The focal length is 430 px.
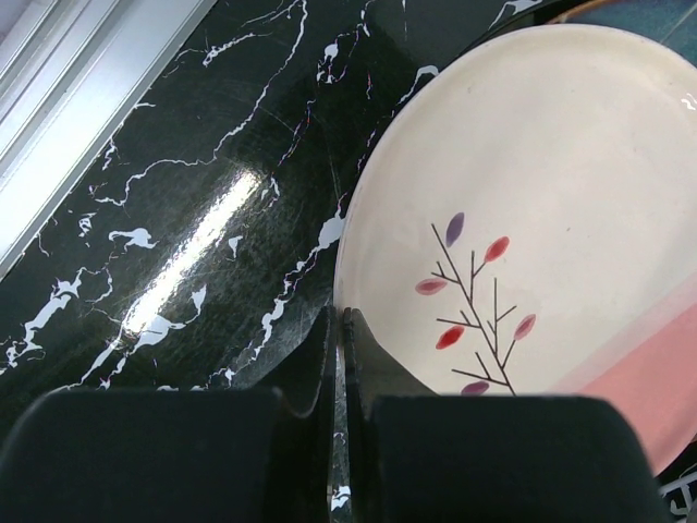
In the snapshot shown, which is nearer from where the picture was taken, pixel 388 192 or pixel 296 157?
pixel 388 192

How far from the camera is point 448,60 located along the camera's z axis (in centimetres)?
20.6

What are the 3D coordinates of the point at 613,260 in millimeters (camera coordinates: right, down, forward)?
(115, -2, 184)

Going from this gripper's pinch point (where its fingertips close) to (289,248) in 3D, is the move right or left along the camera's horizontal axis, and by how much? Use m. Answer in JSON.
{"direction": "left", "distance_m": 0.029}

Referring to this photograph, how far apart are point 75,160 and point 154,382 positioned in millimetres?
119

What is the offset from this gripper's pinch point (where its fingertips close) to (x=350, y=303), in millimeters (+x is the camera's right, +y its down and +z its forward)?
(2, -5, 15)

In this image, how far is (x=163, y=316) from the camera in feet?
0.723

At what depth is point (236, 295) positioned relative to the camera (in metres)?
0.221

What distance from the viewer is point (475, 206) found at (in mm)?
169

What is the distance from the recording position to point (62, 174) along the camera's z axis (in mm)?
203

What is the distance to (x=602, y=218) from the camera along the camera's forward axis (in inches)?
7.04

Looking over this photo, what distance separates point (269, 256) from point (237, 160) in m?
0.050

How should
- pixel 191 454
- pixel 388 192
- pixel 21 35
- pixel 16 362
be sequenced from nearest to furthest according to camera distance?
1. pixel 191 454
2. pixel 388 192
3. pixel 21 35
4. pixel 16 362

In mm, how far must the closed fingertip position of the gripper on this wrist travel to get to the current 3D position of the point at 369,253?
29

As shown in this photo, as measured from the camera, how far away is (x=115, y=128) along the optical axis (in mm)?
201

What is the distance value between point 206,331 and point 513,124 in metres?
0.176

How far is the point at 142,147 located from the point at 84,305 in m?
0.086

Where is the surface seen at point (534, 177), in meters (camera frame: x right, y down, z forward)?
(0.074, -0.036, 0.170)

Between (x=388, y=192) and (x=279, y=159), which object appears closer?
(x=388, y=192)

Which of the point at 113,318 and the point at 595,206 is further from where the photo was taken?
the point at 113,318

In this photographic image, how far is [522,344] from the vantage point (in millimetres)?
184

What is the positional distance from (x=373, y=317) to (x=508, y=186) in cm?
7.5

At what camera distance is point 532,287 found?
7.05 inches

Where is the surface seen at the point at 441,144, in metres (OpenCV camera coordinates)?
(0.034, -0.045, 0.159)

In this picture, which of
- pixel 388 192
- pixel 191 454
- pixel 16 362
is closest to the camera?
pixel 191 454

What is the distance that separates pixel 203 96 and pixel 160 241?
2.91 inches

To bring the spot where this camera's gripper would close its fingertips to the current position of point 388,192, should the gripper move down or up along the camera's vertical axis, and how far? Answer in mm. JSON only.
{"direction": "up", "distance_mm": 47}
